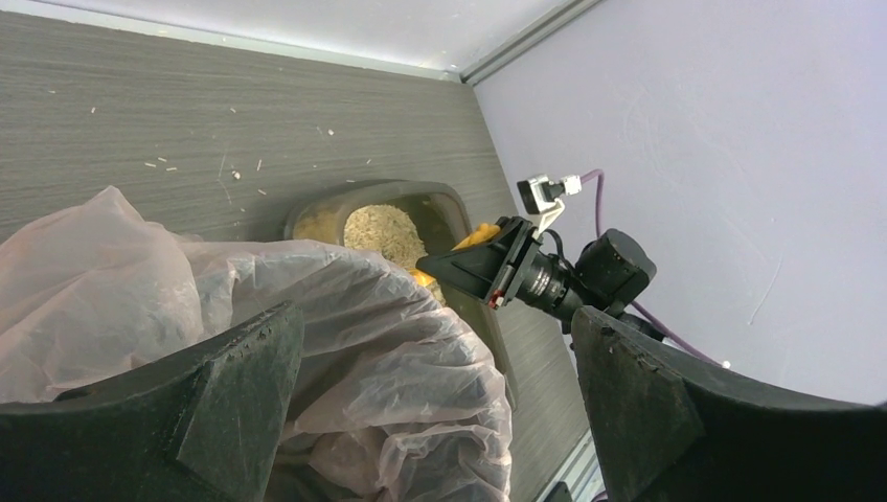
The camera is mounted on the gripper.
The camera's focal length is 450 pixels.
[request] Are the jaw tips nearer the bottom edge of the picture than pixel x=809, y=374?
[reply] no
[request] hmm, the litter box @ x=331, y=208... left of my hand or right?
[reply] left
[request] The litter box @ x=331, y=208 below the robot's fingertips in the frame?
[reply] no
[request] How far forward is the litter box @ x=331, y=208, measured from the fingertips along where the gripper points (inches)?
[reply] 10.0
